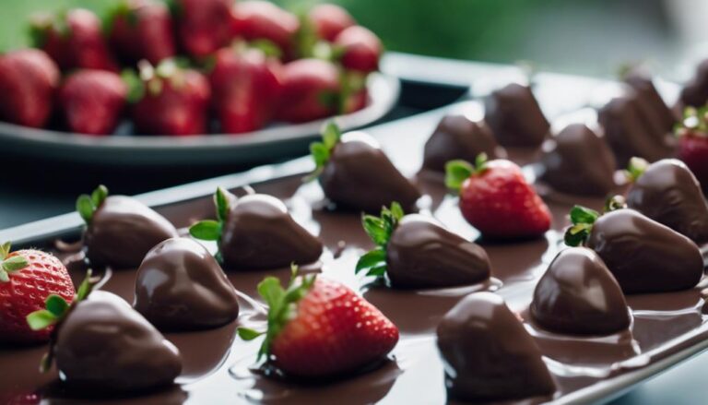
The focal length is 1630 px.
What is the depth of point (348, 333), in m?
0.490
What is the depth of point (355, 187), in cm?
64.2
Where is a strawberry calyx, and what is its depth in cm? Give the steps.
Location: (58, 315)
Edge pixels: (40, 370), (89, 268)
Size in pixels = √((89 − 40)² + (370 − 268)²) = 113 px
Physical size ≈ 3.3 cm
Depth = focal length × physical size ÷ size in pixels = 1630 × 3.3 ÷ 113 = 47.6 cm
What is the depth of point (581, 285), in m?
0.518
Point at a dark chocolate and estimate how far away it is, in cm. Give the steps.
Location: (112, 349)
Edge pixels: (58, 331), (181, 370)
Size in pixels = √((181 − 58)² + (370 − 331)²) = 129 px
Physical size ≈ 3.7 cm
Depth = focal length × physical size ÷ size in pixels = 1630 × 3.7 ÷ 129 = 46.8 cm
